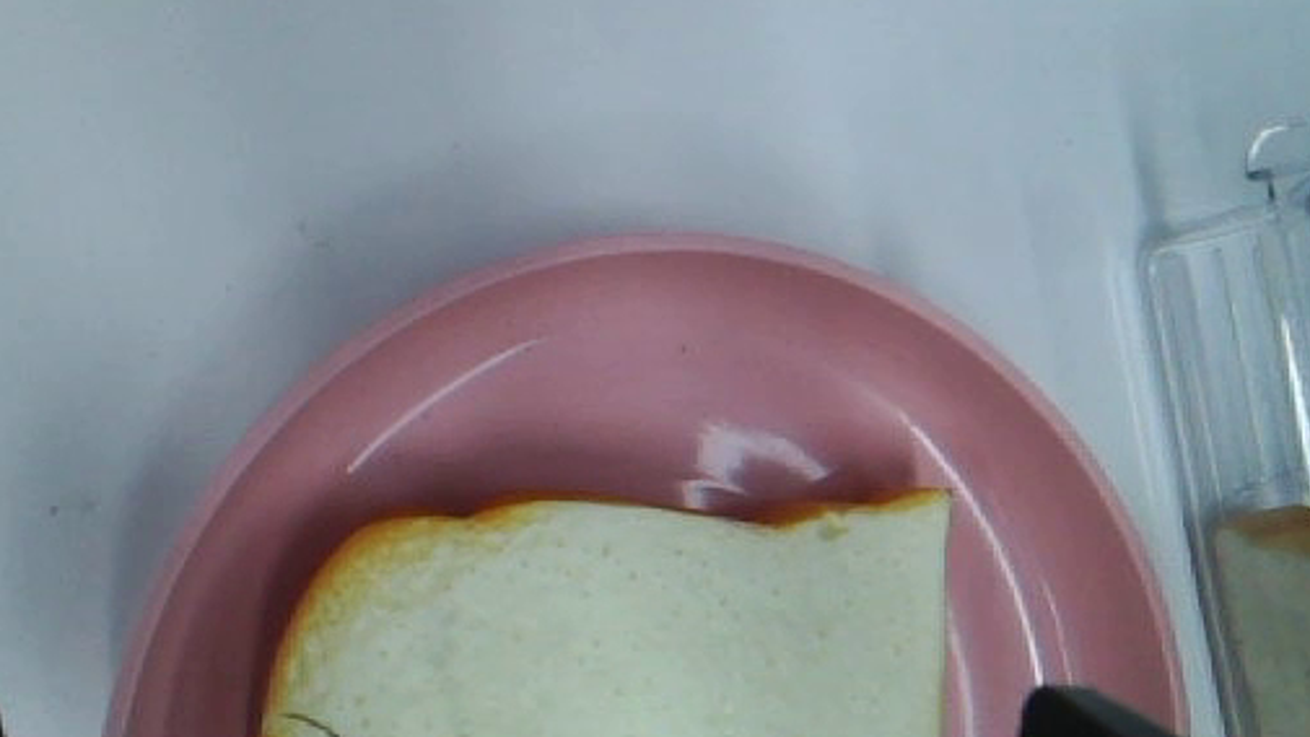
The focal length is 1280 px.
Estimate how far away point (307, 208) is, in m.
0.258
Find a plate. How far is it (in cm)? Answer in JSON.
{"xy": [675, 369], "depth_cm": 26.3}
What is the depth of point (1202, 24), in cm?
30.7
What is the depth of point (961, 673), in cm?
27.6
